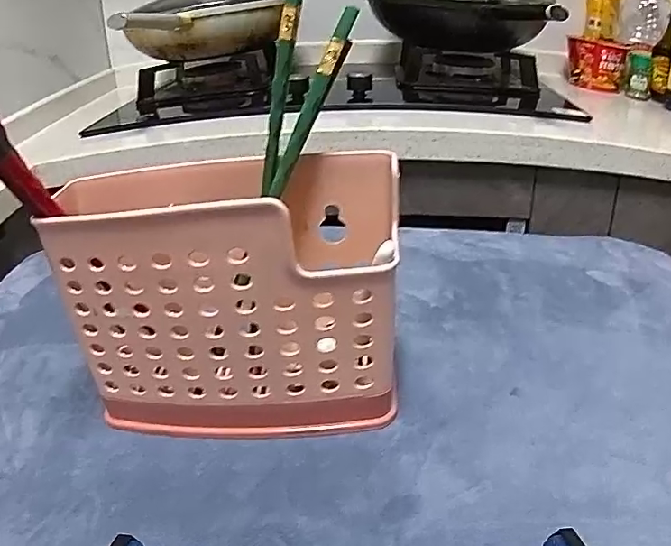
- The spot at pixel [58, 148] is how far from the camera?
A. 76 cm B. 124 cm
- A. 76 cm
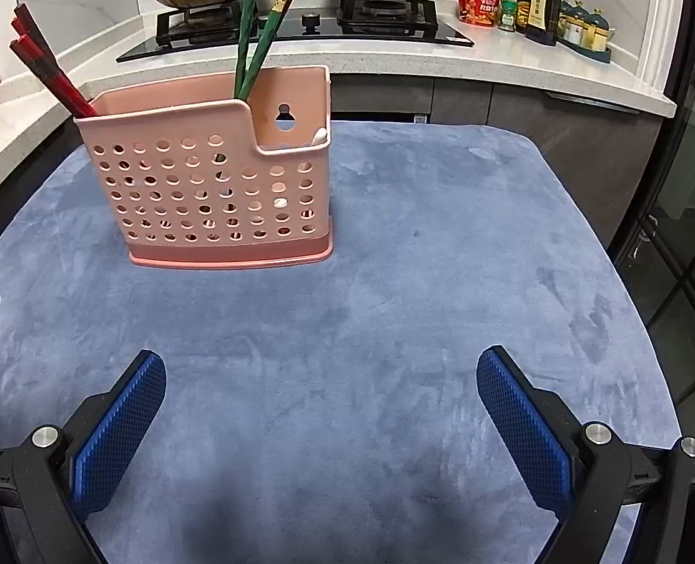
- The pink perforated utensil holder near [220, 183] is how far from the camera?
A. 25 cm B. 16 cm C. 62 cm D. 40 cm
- A. 25 cm
